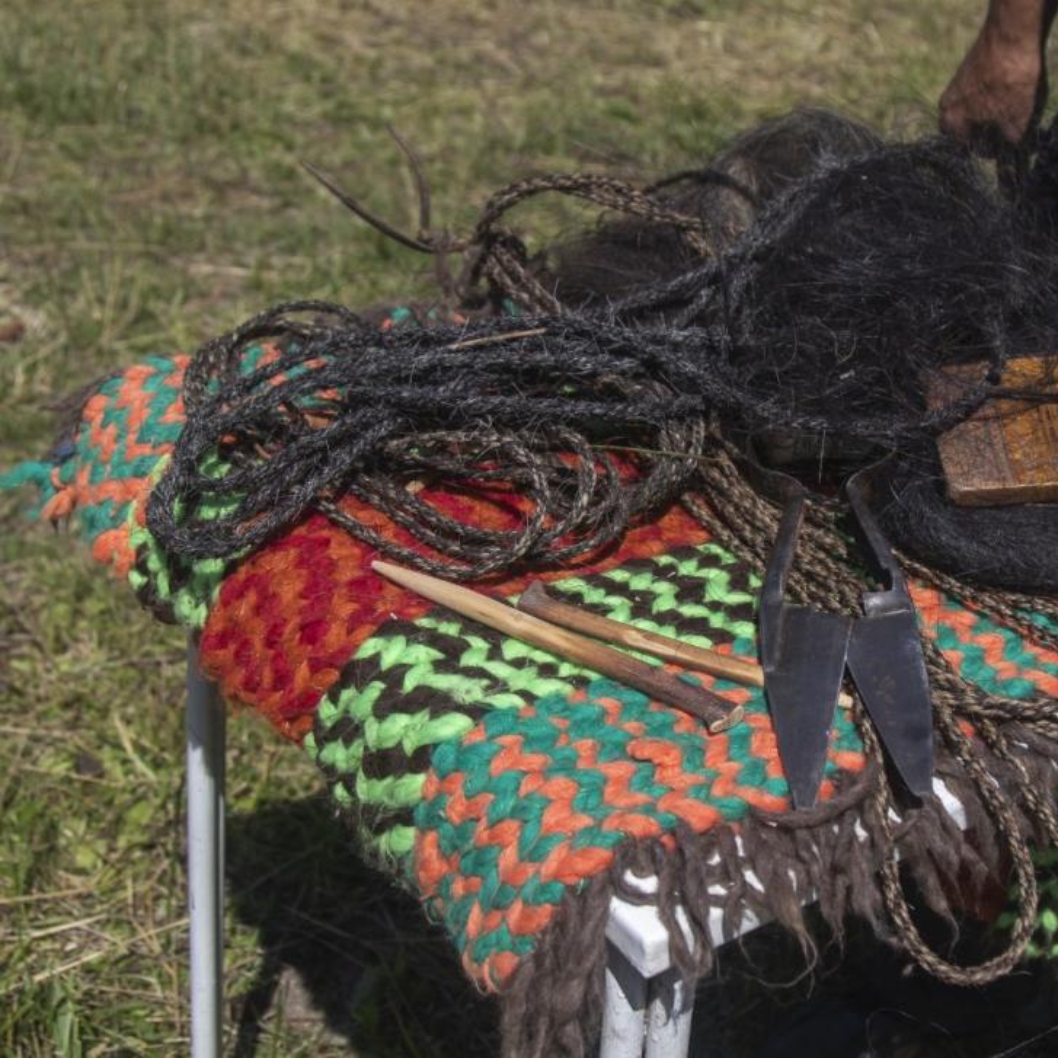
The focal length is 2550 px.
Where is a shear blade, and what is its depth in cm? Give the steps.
Pixel: (805, 694)
Endpoints: (798, 806), (812, 610)
Apparent size = sqrt((812 - 798)^2 + (806 - 610)^2) = 196 px
Physical size ≈ 11.7 cm
Depth = focal length * physical size / apparent size = 2550 * 11.7 / 196 = 152.2 cm
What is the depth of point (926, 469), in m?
1.68
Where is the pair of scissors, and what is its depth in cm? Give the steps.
Pixel: (838, 649)
Endpoints: (798, 480), (911, 792)
Apparent size = sqrt((911 - 798)^2 + (792 - 480)^2) = 332 px
Physical size ≈ 19.8 cm
Depth = focal length * physical size / apparent size = 2550 * 19.8 / 332 = 152.1 cm
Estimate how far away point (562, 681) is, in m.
1.55
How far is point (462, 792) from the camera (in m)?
1.47
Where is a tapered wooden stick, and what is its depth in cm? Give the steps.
Pixel: (571, 646)
Endpoints: (376, 562), (740, 719)
Apparent size = sqrt((740 - 376)^2 + (719 - 562)^2) = 396 px
Physical size ≈ 24.2 cm
Depth = focal length * physical size / apparent size = 2550 * 24.2 / 396 = 155.8 cm
